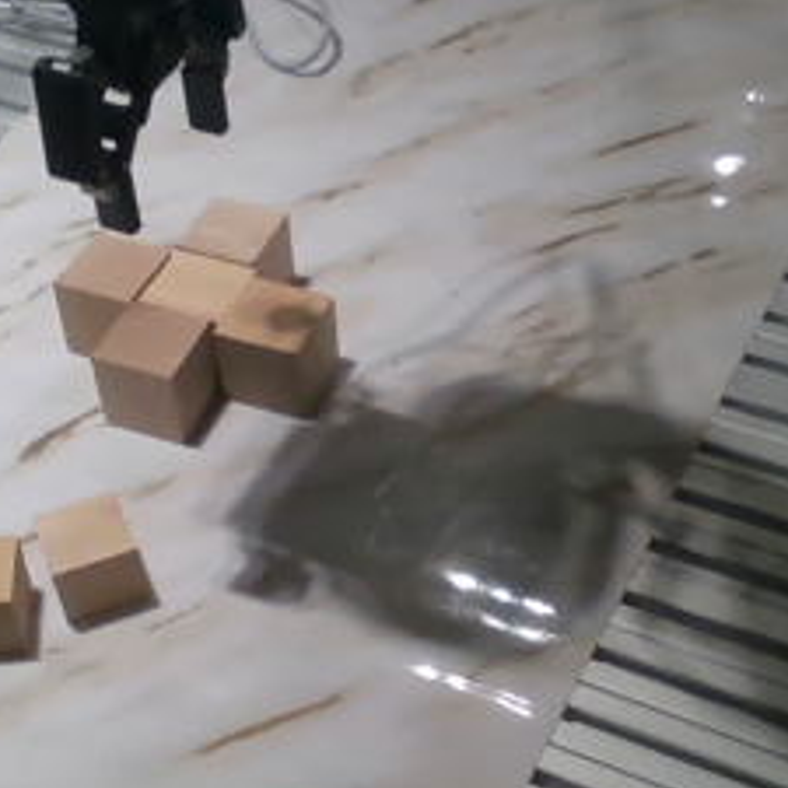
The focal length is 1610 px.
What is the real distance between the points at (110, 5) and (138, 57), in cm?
3.7
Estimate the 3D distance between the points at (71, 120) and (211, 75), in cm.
12.1
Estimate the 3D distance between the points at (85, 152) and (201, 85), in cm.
12.2
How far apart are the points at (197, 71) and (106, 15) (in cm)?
11.2
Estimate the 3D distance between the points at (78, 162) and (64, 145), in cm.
1.3
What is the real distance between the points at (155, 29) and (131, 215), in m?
0.090
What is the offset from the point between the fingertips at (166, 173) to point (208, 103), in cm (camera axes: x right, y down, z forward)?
2.1, -4.0, 1.2
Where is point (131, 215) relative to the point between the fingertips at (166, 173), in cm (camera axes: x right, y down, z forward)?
-1.2, 2.9, -3.9
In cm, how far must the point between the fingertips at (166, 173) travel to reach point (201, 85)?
5.1
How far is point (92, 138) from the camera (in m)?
0.747
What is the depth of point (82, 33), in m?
0.745
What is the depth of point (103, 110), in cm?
77.0
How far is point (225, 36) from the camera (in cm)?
83.9
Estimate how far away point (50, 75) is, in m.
0.730
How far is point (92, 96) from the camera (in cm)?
73.7
